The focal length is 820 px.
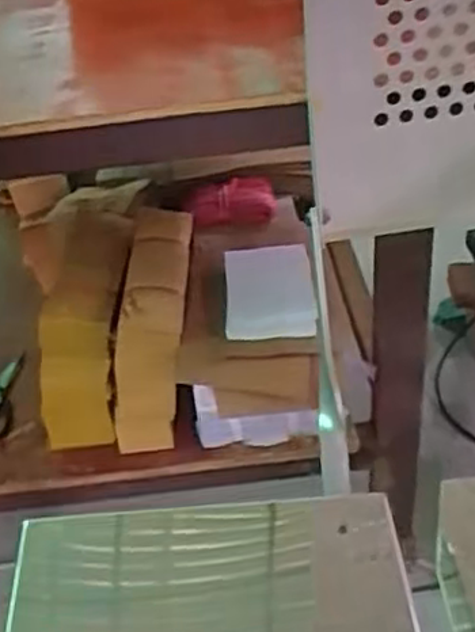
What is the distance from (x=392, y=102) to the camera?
0.642m

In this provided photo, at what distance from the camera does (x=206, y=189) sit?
1.230 meters

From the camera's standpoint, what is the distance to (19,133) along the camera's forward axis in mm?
776

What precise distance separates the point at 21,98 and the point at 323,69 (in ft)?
1.198

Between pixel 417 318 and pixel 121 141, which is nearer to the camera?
pixel 121 141

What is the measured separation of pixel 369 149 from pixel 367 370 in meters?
0.439

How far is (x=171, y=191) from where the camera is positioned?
124.8cm

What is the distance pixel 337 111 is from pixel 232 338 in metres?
0.438

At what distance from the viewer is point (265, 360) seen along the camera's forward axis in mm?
1006

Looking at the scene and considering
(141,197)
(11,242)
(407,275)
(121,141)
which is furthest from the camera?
(11,242)

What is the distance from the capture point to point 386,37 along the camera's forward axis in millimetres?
609

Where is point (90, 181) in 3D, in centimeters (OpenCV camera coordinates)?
(-24.9, -22.8, 136.7)

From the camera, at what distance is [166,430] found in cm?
110.6

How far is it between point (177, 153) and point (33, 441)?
52.7 cm

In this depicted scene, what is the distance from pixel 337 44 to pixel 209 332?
1.607ft

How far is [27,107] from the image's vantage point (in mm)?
812

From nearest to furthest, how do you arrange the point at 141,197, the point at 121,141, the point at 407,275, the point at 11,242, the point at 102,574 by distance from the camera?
the point at 121,141 < the point at 407,275 < the point at 102,574 < the point at 141,197 < the point at 11,242

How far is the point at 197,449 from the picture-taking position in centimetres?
111.4

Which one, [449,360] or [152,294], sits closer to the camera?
[152,294]

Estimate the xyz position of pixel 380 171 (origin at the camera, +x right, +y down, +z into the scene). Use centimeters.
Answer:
(11.6, -11.7, 66.5)

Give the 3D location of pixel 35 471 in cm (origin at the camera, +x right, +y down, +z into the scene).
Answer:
(-26.8, 20.5, 110.6)

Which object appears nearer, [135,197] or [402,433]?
[402,433]

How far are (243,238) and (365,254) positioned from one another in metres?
0.250
